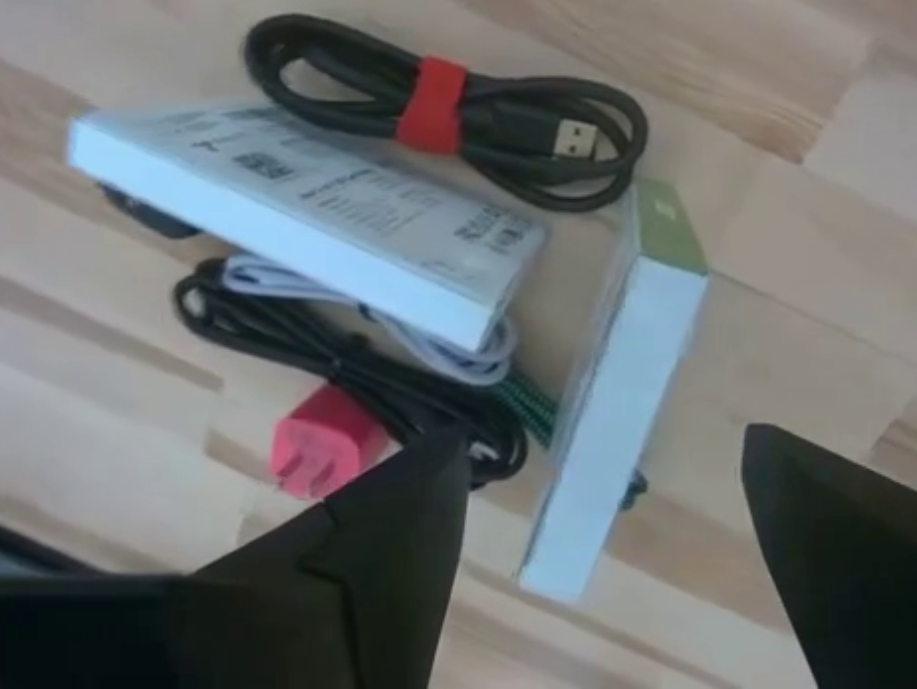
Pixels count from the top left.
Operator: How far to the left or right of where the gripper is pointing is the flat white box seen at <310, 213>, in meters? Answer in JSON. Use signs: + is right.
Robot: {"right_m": -0.071}
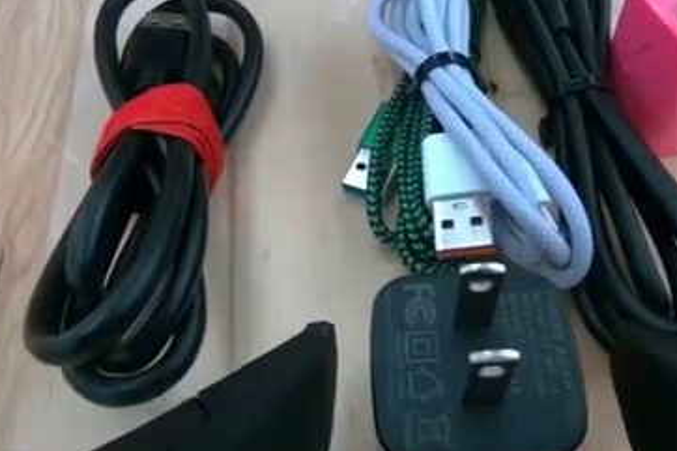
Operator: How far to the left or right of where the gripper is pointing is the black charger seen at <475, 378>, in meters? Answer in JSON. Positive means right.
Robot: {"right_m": -0.003}
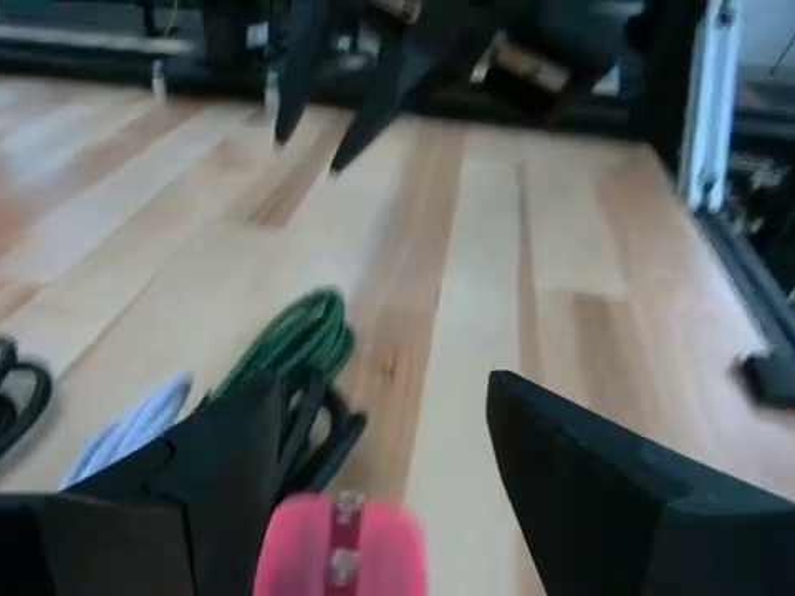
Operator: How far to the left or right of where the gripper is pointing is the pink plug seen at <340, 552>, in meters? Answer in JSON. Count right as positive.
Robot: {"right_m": -0.010}
